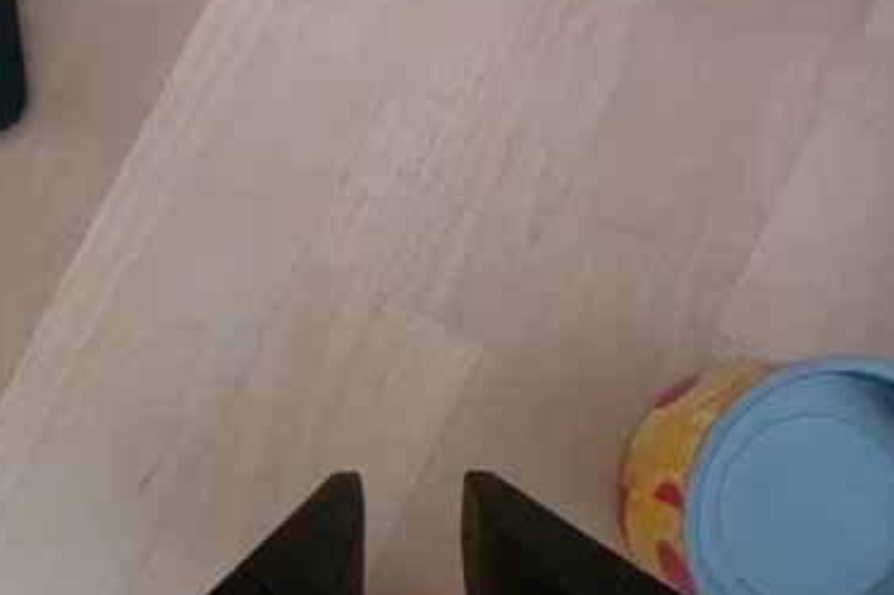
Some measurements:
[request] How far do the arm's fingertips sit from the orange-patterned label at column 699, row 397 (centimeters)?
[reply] about 9.0 cm
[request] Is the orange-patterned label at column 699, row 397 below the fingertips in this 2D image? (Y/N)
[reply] N
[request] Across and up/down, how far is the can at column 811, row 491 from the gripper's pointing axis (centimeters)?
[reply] right by 8.7 cm, down by 2.3 cm
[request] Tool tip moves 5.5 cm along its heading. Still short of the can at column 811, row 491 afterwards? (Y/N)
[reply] N
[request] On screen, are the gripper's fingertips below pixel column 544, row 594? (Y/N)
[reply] N
